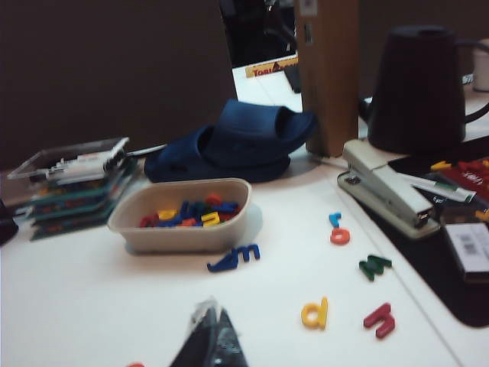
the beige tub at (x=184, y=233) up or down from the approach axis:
down
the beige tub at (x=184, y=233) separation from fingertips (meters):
0.32
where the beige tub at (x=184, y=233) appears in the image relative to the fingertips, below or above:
above
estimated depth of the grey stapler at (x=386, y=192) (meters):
0.42
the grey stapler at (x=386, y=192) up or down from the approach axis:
down
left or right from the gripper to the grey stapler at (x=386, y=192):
right
